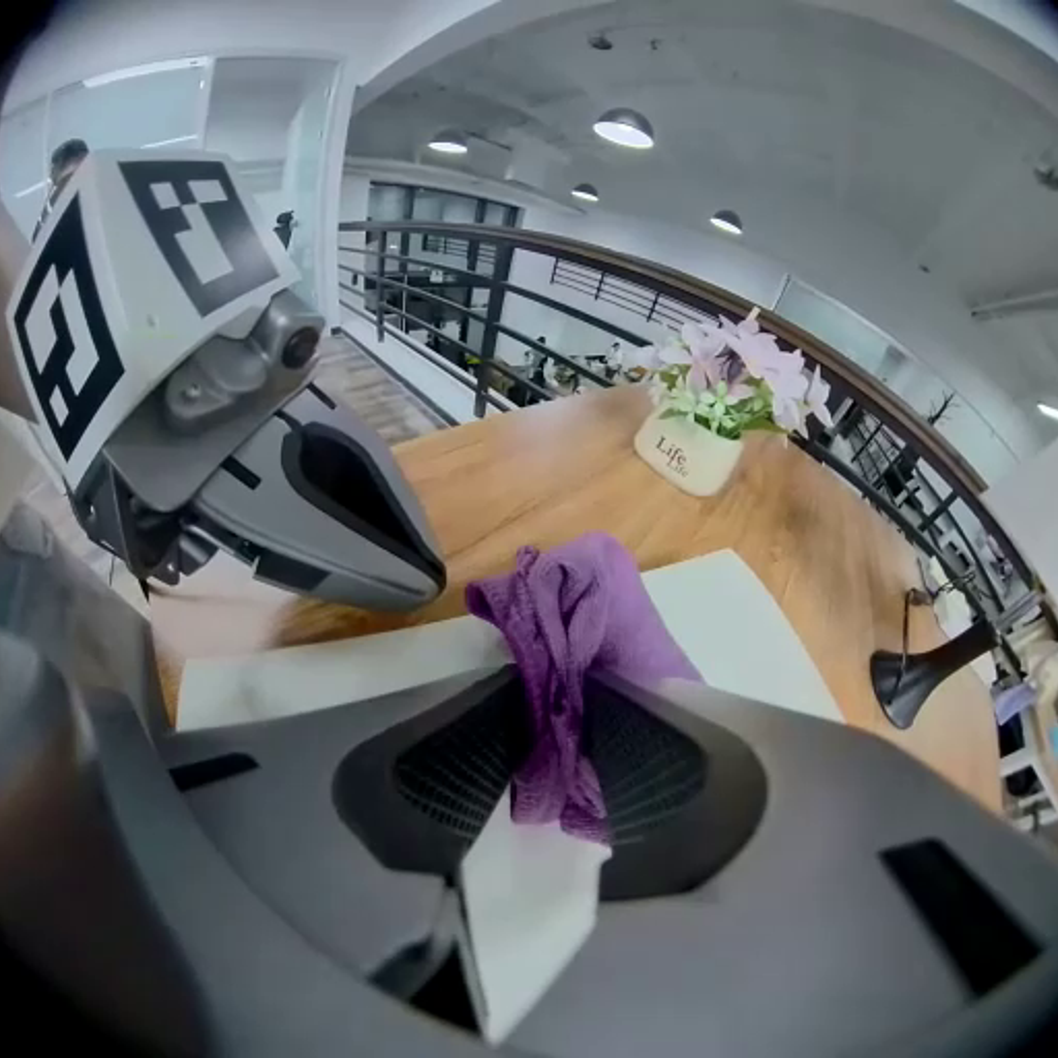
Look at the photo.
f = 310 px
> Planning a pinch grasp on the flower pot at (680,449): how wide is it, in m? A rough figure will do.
Approximately 0.07 m.
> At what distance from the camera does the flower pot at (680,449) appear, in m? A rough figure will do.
Approximately 0.34 m.
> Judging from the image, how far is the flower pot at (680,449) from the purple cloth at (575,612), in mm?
Approximately 289 mm.
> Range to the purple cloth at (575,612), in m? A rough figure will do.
Approximately 0.11 m.
